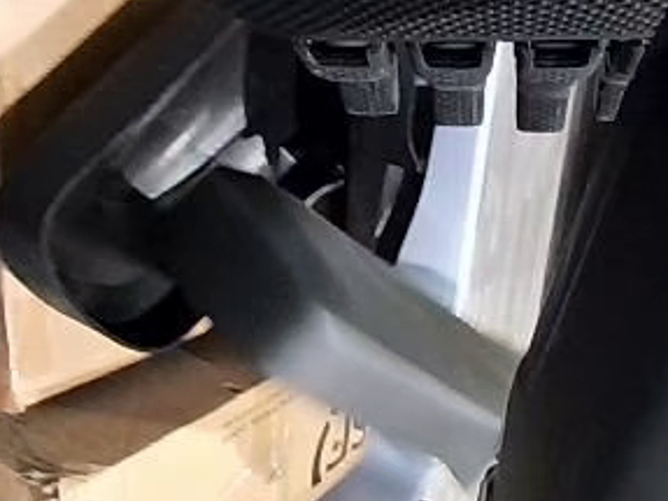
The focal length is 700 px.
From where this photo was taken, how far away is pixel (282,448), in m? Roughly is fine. The distance from the camera to pixel (282,448) is 0.48 m.
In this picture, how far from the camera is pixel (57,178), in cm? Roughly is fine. Measured from the camera, pixel (57,178) is 33 cm away.
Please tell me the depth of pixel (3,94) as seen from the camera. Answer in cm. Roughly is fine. Along the camera's viewing axis, pixel (3,94) is 33 cm out.
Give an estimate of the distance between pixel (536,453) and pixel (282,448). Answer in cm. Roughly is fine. Pixel (536,453) and pixel (282,448) are 42 cm apart.
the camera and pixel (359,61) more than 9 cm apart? Yes
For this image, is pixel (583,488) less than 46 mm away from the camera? No
